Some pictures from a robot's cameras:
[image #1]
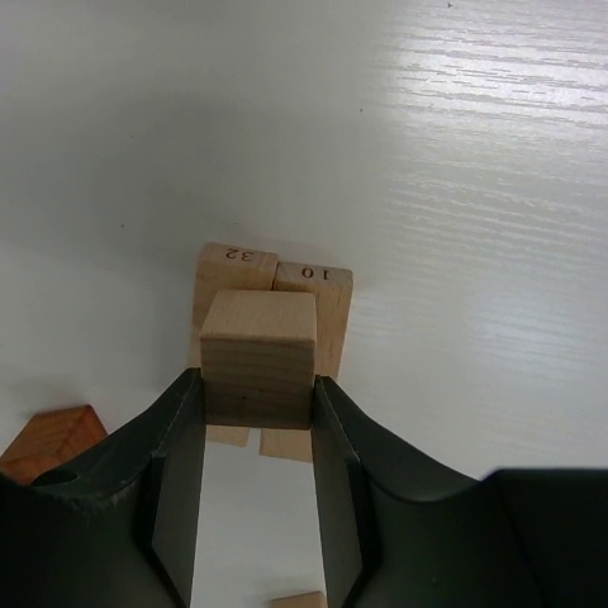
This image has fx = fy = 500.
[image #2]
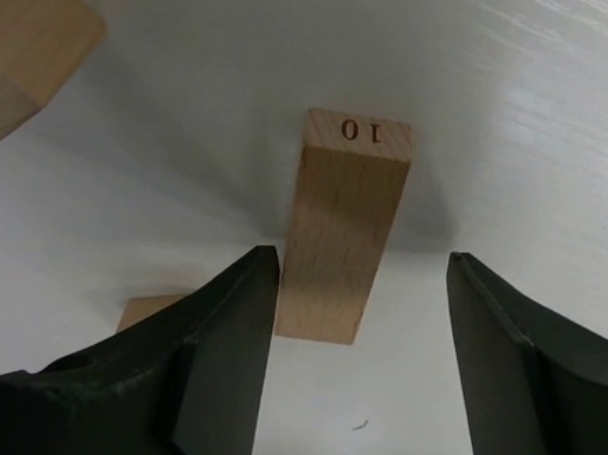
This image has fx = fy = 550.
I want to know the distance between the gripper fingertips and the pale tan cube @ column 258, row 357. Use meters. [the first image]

0.020 meters, roughly.

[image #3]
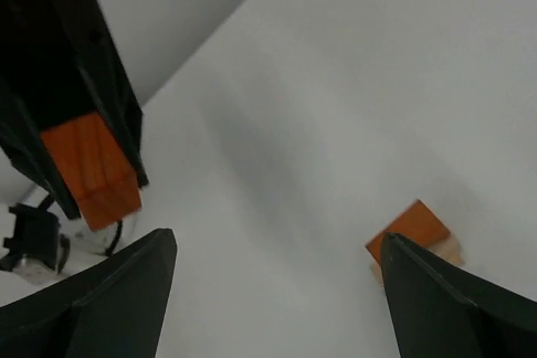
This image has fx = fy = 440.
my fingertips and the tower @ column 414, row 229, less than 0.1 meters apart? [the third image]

No

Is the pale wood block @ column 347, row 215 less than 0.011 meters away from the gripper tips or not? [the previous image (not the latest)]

No

